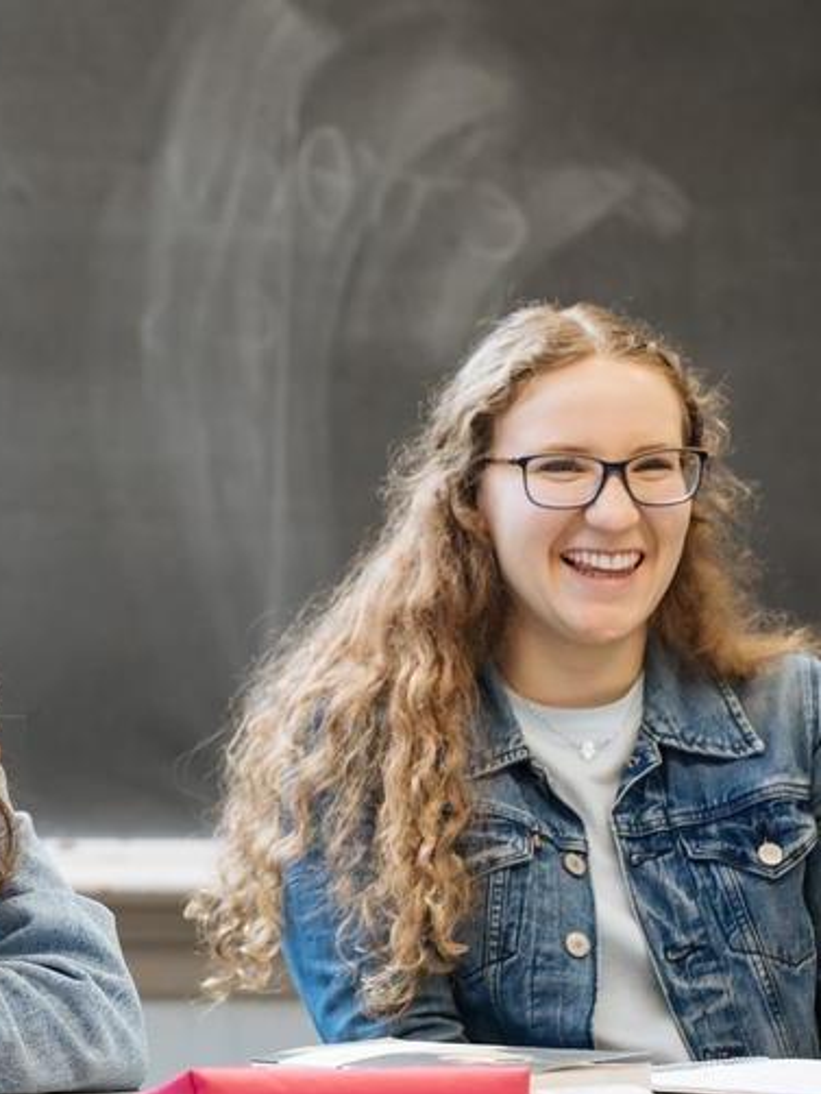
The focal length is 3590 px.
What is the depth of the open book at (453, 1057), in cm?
201.4
